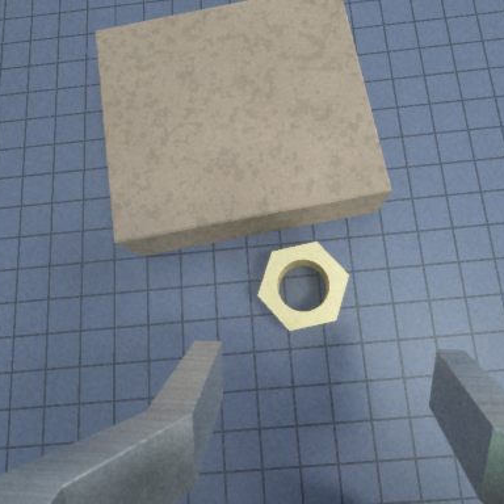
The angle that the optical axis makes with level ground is 77 deg.
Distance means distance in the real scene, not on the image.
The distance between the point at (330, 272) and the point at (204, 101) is 0.086 m.
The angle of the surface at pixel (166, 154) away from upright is 90 deg.
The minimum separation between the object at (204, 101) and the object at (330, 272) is 0.012 m.
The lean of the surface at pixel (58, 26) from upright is 90 deg.
